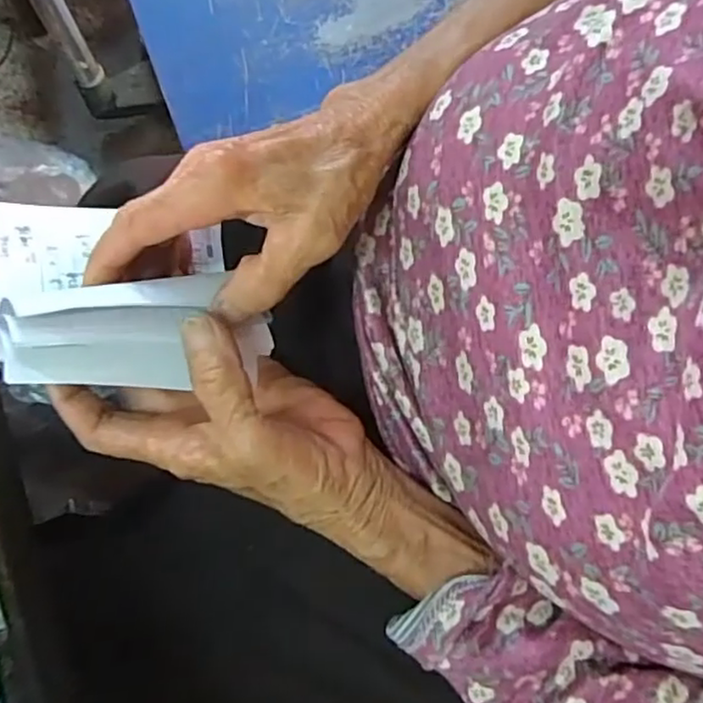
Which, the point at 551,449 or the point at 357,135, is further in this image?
the point at 357,135

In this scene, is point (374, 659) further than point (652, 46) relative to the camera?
Yes

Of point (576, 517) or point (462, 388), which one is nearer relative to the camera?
point (576, 517)

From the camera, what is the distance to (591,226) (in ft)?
0.71

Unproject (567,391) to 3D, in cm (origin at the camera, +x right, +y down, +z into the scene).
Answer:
(7.1, 1.2, 22.3)

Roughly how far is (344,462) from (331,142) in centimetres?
12.8

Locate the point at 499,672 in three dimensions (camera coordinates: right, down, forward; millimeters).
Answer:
(53, 113, 250)

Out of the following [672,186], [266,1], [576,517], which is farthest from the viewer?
[266,1]

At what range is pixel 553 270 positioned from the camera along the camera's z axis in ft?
0.74

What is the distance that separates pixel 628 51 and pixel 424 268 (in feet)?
0.34

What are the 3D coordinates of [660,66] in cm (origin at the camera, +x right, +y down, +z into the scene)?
(9.6, -8.9, 20.3)

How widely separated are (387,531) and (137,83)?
995 mm

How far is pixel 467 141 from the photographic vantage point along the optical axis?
25.2 cm

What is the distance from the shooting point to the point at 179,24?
1.00 metres

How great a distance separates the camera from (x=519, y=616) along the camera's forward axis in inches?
10.34

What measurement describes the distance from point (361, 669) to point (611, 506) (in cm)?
18.7

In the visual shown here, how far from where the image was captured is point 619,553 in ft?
0.72

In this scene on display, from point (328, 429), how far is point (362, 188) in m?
0.10

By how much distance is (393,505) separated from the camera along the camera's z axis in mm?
278

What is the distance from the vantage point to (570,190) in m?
0.22

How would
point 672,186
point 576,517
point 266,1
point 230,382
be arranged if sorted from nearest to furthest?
point 672,186
point 576,517
point 230,382
point 266,1

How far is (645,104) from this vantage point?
0.20 metres

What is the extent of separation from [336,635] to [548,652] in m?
0.13
